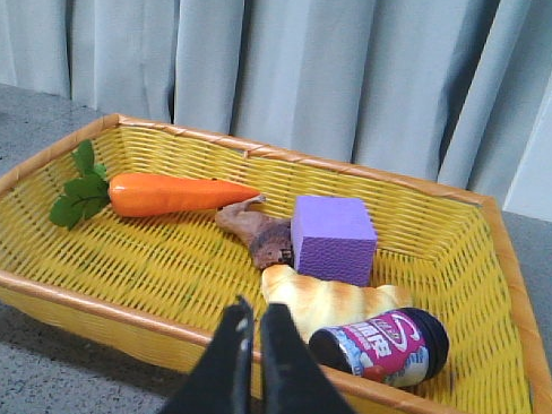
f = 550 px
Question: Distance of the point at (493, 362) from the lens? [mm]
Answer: 357

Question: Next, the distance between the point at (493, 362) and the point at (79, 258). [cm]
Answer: 31

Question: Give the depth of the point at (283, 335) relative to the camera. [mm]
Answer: 98

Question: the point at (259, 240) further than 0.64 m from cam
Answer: No.

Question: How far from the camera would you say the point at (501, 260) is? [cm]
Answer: 42

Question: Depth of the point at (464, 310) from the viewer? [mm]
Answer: 430

